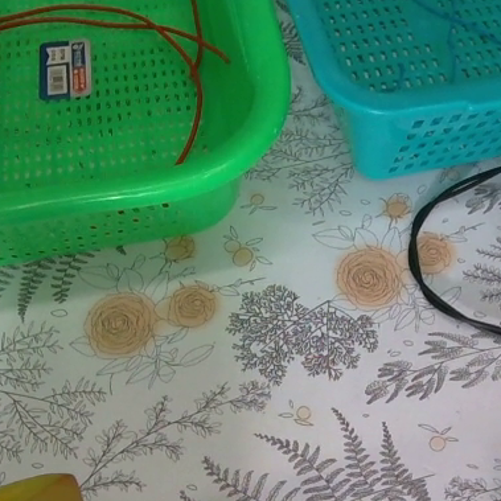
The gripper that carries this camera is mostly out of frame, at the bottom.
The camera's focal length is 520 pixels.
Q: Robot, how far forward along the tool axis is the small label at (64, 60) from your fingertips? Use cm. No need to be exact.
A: About 33 centimeters.
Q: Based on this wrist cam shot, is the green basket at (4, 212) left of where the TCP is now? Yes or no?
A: yes
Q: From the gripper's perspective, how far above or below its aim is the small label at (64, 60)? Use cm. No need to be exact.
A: Shift 7 centimeters up to line up.
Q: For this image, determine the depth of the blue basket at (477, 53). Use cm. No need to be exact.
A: Estimated at 39 centimeters.
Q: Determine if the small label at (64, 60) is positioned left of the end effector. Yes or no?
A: yes
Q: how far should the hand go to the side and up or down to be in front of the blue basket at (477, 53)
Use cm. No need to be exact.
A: 11 centimeters to the right and 7 centimeters up should do it.
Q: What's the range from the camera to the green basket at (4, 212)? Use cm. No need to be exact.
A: Depth: 21 centimeters.
